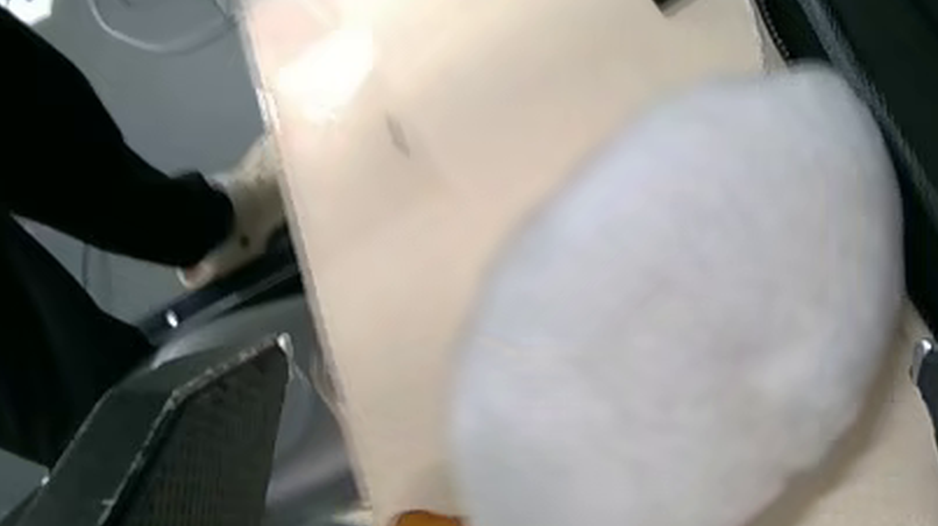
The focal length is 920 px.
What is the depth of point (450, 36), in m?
0.204
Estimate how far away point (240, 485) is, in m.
0.086
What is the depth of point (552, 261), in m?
0.134
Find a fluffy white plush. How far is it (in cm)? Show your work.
Location: (673, 347)
Edges: (468, 521), (884, 151)
Size in the image = √((884 - 468)² + (521 - 151)²) = 557 px
Actual size ≈ 8.1 cm
Distance = focal length × actual size / size in the image = 920 × 8.1 / 557 = 13.4 cm
